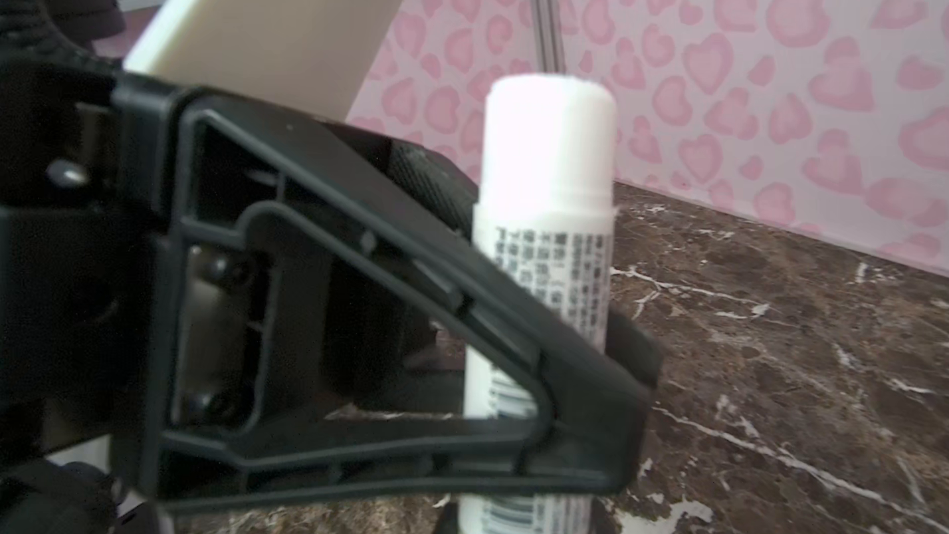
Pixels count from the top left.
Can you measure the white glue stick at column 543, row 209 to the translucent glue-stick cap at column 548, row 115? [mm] Roughly 14 mm in a straight line.
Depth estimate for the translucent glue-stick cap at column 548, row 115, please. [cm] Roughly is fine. The depth is 7 cm.
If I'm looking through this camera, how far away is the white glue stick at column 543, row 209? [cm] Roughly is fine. Roughly 7 cm.
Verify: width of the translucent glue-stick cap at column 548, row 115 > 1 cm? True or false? True
